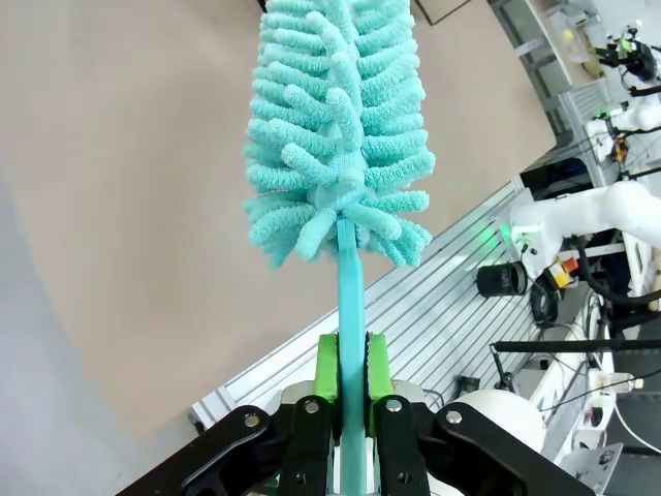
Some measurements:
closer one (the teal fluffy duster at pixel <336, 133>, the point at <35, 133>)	the teal fluffy duster at pixel <336, 133>
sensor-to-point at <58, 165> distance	328 millimetres
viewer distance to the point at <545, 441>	788 millimetres
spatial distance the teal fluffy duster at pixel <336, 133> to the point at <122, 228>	328 millimetres
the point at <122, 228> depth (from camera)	363 millimetres
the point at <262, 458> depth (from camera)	91 millimetres
